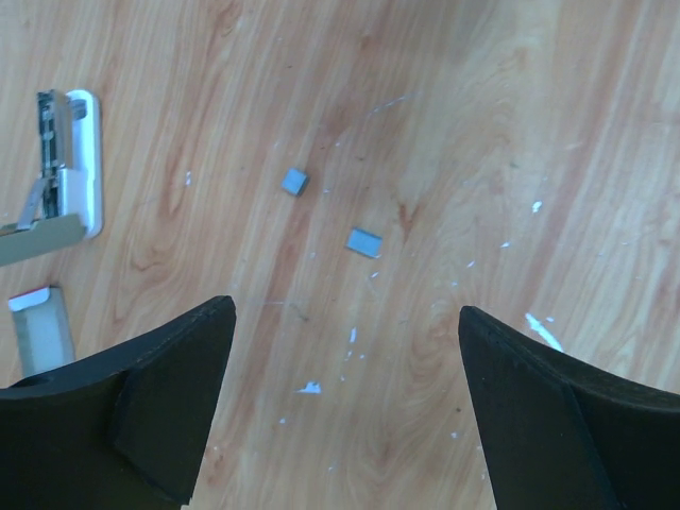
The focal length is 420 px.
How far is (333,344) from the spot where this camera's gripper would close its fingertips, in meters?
0.11

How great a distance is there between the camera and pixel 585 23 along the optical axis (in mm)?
222

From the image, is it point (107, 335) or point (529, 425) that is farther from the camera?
point (107, 335)

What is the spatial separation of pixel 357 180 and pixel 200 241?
0.370 ft

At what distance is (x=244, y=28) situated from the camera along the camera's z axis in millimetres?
273

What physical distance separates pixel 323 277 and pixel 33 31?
30.4 cm

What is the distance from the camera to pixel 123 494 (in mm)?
80

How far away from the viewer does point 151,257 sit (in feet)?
0.93

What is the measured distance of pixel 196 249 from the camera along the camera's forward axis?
27.6cm

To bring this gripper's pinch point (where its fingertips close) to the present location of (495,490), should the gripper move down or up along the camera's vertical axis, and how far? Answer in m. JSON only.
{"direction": "down", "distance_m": 0.043}

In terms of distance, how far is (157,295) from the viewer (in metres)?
0.28

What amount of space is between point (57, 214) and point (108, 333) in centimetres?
8.7

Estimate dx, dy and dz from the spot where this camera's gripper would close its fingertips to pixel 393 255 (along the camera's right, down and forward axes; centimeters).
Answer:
(2.8, -2.0, 9.4)

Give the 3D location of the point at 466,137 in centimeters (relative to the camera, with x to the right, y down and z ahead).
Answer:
(6.8, -6.9, 23.5)

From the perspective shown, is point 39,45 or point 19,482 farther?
point 39,45

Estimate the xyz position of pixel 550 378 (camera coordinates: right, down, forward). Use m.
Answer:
(0.041, 0.024, 0.082)

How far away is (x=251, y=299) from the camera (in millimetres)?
265

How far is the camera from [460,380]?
0.758 ft

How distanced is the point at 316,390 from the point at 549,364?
7.20 inches

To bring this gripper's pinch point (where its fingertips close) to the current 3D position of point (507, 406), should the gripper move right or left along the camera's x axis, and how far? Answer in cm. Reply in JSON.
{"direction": "right", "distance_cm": 4.0}

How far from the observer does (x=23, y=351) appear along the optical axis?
11.74 inches

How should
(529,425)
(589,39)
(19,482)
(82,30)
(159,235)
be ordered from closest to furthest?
(19,482) < (529,425) < (589,39) < (159,235) < (82,30)

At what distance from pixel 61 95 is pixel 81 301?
0.470 ft

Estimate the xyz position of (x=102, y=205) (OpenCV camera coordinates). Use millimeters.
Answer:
(-176, -38, 296)

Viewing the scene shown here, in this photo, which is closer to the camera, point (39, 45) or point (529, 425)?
point (529, 425)

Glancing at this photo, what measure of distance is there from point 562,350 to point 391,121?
0.16 m

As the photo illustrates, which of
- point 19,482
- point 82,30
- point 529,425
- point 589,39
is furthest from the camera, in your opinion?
point 82,30
